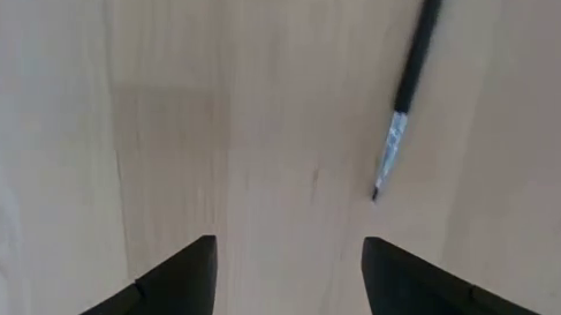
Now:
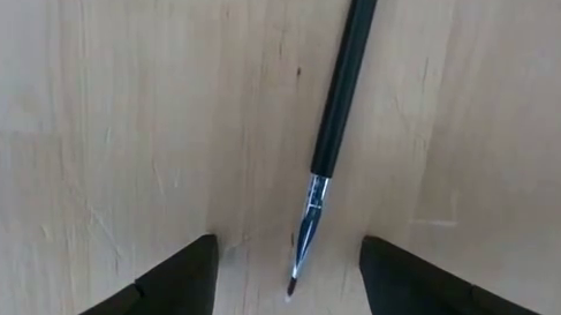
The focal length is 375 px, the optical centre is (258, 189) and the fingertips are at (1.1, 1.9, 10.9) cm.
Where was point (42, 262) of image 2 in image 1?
[193, 180]
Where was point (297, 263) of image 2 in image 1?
[379, 178]
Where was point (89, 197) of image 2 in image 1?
[230, 135]
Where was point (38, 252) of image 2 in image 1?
[191, 173]
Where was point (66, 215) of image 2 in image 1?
[212, 147]
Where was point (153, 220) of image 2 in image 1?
[277, 152]
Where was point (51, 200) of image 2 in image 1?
[203, 136]
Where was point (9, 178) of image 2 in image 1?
[175, 119]
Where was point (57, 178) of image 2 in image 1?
[208, 120]
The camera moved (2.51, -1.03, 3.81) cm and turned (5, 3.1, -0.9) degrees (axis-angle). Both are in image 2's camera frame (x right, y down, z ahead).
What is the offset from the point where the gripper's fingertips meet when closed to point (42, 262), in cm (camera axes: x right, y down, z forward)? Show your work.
Same point in image 1: (193, 180)
Lens distortion: small
Corrected for the turn = (193, 180) rotated by (-5, -3.1, 0.9) degrees = (172, 212)
Shift in x = 172 − 42 = 130 px
Pixels from centre = 172 − 258 = -86 px
Depth = (focal length × move right − pixels from centre × move ahead) ÷ shift = (375 × 2.51 − (-86) × 3.81) ÷ 130 = (941.25 − (-327.66)) ÷ 130 = 1268.91 ÷ 130 = 9.8 cm
Right of the camera = (x − centre x) × depth ÷ focal length = (42 − 258) × 9.8 ÷ 375 = -5.6 cm
Down from the camera = (y − centre y) × depth ÷ focal length = (262 − 189) × 9.8 ÷ 375 = 1.9 cm
Offset = (right, down, depth) − fingertips = (-5.6, 1.9, 9.8) − (1.1, 1.9, 10.9) = (-6.7, 0.0, -1.1) cm
Would the fingertips close on that exact spot? no
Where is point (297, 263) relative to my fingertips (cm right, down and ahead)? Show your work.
Same point in image 1: (379, 178)
Lens distortion: small
Corrected for the turn = (379, 178) rotated by (-5, -3.1, 0.9) degrees = (357, 212)
Shift in x = 357 − 297 = 60 px
Pixels from centre = 357 − 258 = 99 px
Depth = (focal length × move right − pixels from centre × move ahead) ÷ shift = (375 × 2.51 − 99 × 3.81) ÷ 60 = (941.25 − 377.19) ÷ 60 = 564.06 ÷ 60 = 9.4 cm
Right of the camera = (x − centre x) × depth ÷ focal length = (297 − 258) × 9.4 ÷ 375 = 1.0 cm
Down from the camera = (y − centre y) × depth ÷ focal length = (263 − 189) × 9.4 ÷ 375 = 1.9 cm
Offset = (right, down, depth) − fingertips = (1.0, 1.9, 9.4) − (1.1, 1.9, 10.9) = (-0.1, 0.0, -1.5) cm
Would the fingertips close on that exact spot? yes
